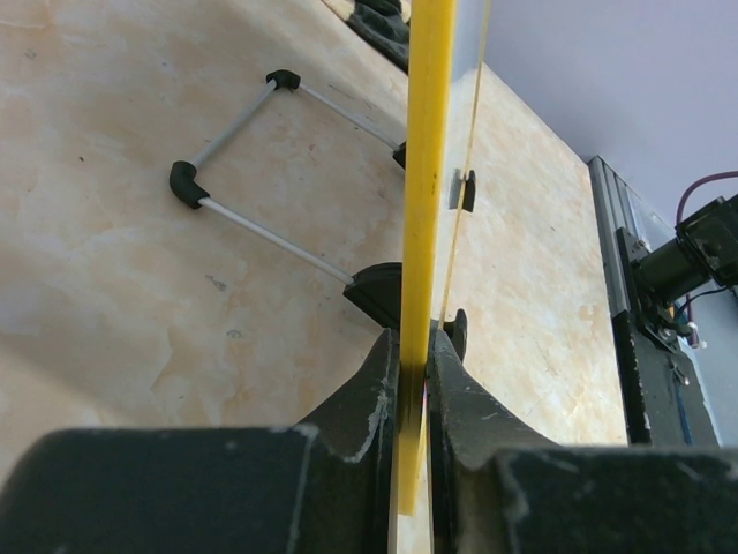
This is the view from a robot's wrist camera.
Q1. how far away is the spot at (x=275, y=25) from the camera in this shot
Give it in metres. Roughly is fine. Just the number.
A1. 0.39

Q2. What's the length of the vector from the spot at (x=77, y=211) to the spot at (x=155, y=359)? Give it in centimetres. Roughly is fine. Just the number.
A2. 7

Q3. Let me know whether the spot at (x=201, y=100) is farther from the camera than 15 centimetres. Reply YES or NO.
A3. YES

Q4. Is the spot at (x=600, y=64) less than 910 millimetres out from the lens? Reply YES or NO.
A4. YES

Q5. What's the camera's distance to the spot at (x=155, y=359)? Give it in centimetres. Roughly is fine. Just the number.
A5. 20

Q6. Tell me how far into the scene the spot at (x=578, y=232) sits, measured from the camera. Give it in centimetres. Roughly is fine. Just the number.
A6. 55

